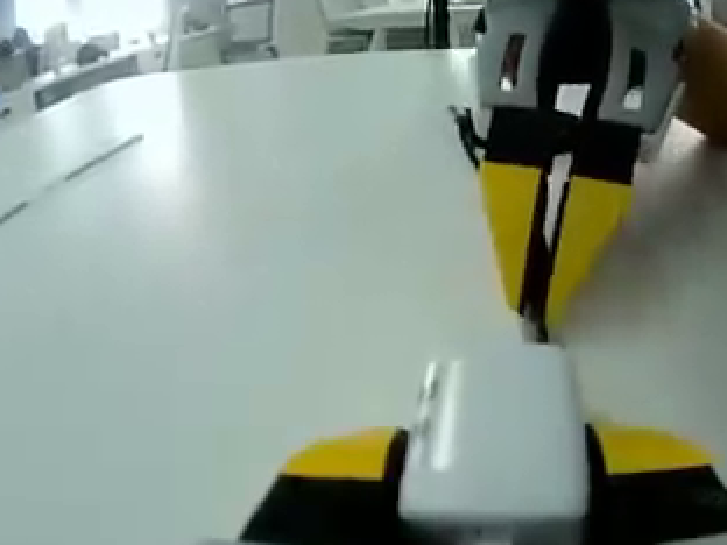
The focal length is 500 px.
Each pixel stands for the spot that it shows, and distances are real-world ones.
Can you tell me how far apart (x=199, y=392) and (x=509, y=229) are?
4.81 inches

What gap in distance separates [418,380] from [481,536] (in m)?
0.077

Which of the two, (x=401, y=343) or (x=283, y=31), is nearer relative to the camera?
(x=401, y=343)

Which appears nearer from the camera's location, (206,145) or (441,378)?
(441,378)

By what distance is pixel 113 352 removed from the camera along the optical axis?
0.187 meters

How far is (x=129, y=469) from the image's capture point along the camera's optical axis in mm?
136

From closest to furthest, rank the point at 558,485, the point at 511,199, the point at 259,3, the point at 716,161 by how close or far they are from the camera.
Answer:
the point at 558,485, the point at 511,199, the point at 716,161, the point at 259,3

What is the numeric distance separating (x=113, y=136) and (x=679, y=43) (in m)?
0.574

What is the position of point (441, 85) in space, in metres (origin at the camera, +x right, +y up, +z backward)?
(0.081, 0.206, -0.509)

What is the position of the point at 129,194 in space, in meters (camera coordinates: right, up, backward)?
(-0.183, 0.052, -0.346)

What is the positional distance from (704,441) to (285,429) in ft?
0.399

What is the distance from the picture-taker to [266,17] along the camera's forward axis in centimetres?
329.9

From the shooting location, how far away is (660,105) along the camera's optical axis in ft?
0.465

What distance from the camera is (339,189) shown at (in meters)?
0.292

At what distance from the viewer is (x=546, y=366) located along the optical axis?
10.0 cm

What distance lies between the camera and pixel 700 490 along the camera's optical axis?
67mm

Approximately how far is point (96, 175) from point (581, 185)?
1.350ft

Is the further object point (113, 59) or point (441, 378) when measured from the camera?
point (113, 59)

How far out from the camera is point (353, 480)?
0.301ft

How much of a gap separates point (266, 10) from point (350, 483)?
3.817 meters

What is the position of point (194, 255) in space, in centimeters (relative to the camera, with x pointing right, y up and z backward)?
(-8.9, 0.7, -24.8)

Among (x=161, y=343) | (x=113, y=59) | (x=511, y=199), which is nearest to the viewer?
(x=511, y=199)

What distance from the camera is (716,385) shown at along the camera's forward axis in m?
0.121
